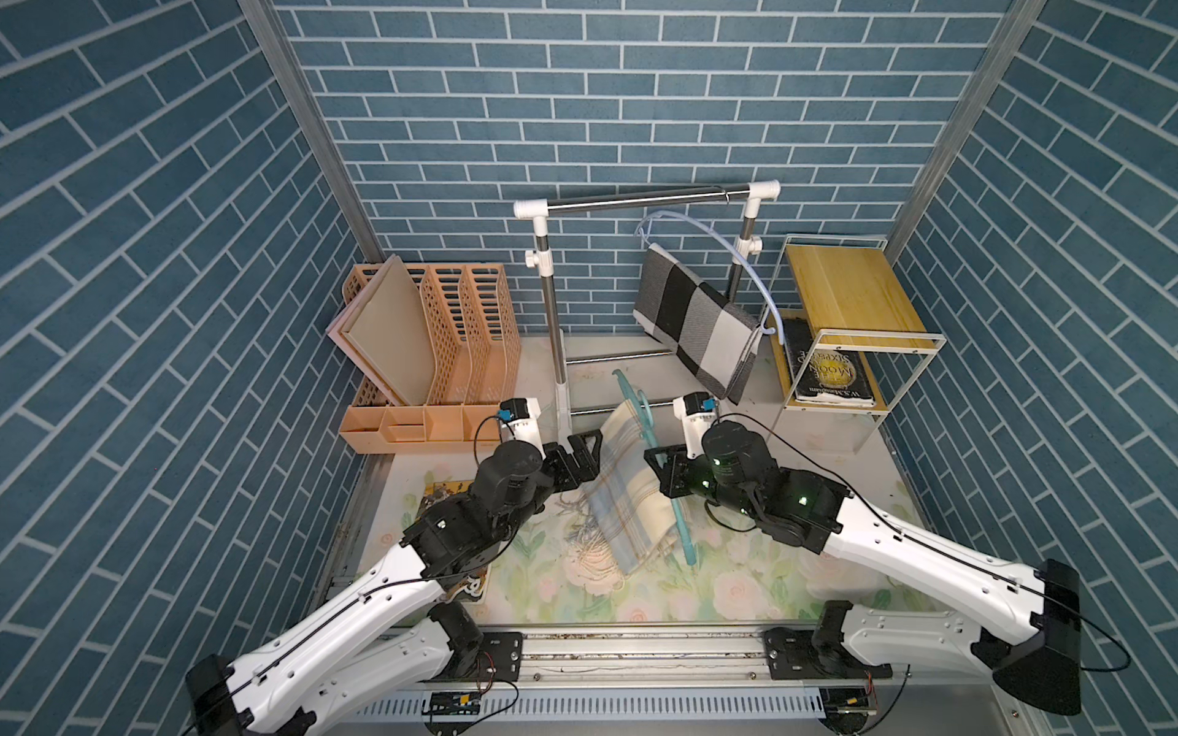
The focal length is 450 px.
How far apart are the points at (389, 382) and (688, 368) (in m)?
0.635
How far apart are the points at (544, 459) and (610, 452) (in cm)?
27.4
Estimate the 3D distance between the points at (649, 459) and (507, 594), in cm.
38.4
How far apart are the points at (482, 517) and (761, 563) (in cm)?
58.2
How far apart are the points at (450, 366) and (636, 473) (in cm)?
58.9
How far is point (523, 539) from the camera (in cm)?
88.4
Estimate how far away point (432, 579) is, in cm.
46.9
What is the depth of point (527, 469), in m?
0.509
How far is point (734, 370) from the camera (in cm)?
90.3
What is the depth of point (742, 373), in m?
0.919
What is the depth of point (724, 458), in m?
0.518
